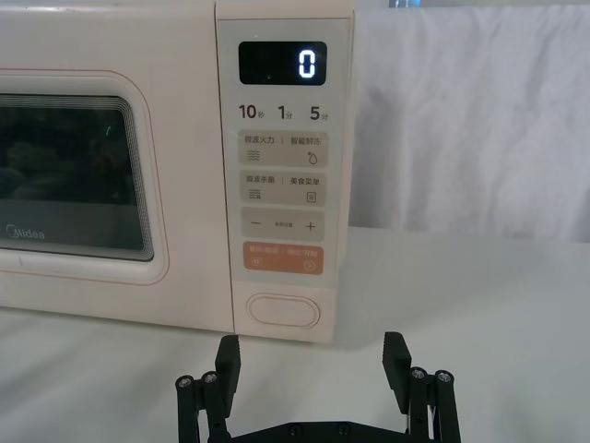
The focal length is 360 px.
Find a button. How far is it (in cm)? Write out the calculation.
Location: (283, 310)
Opposite edges: (246, 307), (319, 313)
Size in pixels = sqrt((319 - 246)^2 + (313 - 307)^2) = 73 px
Real size ≈ 5.8 cm
Depth = focal length * real size / size in pixels = 360 * 5.8 / 73 = 28.6 cm
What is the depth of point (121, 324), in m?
0.325
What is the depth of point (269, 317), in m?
0.287
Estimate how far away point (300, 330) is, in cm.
28.8
